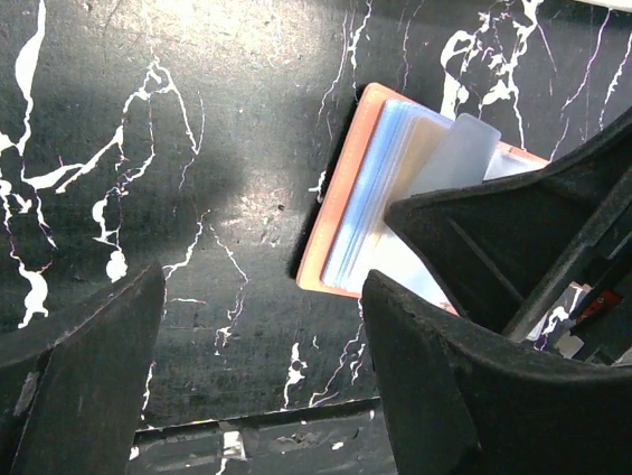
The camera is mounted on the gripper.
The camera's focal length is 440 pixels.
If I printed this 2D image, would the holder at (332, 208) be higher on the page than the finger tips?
Yes.
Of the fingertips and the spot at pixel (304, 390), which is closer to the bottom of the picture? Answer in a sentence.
The spot at pixel (304, 390) is closer to the bottom edge than the fingertips.
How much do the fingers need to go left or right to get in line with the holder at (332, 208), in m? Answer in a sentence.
The left/right displacement of the holder at (332, 208) relative to the tool tip is 0.034 metres right.
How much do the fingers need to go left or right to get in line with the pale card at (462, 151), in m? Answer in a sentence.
The left/right displacement of the pale card at (462, 151) relative to the tool tip is 0.096 metres right.
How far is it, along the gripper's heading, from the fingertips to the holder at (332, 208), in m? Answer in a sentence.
The approach depth from the fingertips to the holder at (332, 208) is about 0.063 metres.
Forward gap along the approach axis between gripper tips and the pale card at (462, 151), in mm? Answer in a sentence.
The remaining forward travel before the fingers are even with the pale card at (462, 151) is 81 millimetres.
